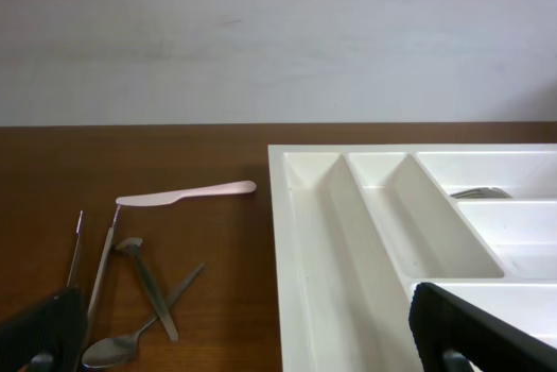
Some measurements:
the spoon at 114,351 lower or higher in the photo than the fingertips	Lower.
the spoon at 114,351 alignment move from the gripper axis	Left: 10 cm / down: 16 cm.
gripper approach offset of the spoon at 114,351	11 cm.
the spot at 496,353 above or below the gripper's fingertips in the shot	Below.
